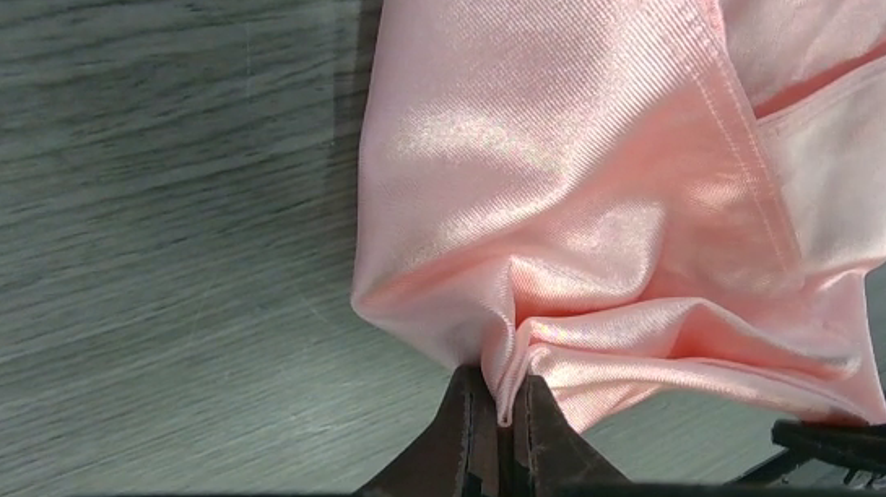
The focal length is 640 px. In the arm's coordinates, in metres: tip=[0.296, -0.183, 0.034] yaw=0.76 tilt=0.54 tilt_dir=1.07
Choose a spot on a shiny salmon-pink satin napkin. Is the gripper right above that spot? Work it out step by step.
Shiny salmon-pink satin napkin: pixel (657, 127)
Where the gripper would land: (462, 326)
Error right in the image ≈ 0.046 m
Error up in the image ≈ 0.047 m
Image right, in the arm's axes = (cos(yaw), sin(yaw)) = (cos(0.76), sin(0.76)) = (0.725, 0.689)
Image up, in the arm's axes = (-sin(yaw), cos(yaw)) = (-0.689, 0.725)
Move = error right × image right + error up × image up = 0.046 × (0.725, 0.689) + 0.047 × (-0.689, 0.725) = (0.001, 0.066) m
Target = tip + move = (0.296, -0.183) + (0.001, 0.066) = (0.297, -0.117) m
Length of the move = √(0.001² + 0.066²) = 0.066 m
Lined up (within 0.02 m)? 0.066 ≥ 0.02, so no
